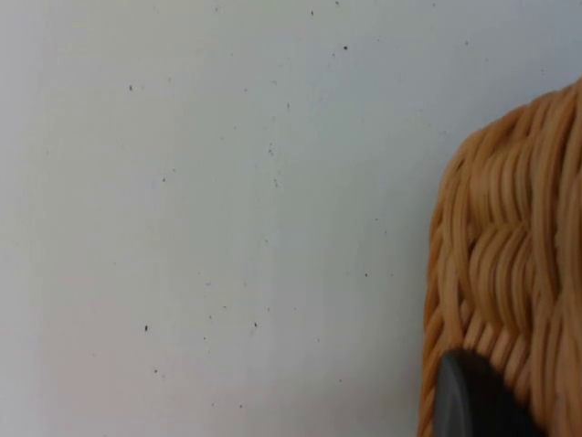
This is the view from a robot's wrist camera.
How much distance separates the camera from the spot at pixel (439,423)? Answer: Its depth is about 11.4 cm.
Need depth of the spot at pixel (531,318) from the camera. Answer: It's 11.6 cm away.
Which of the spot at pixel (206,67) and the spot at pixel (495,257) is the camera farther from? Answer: The spot at pixel (206,67) sits farther back.
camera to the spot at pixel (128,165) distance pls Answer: It's roughly 16.5 cm from the lens.
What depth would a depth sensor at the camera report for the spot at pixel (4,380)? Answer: The camera is 15.5 cm from the spot at pixel (4,380).
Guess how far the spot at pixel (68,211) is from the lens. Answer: Maybe 15.9 cm.
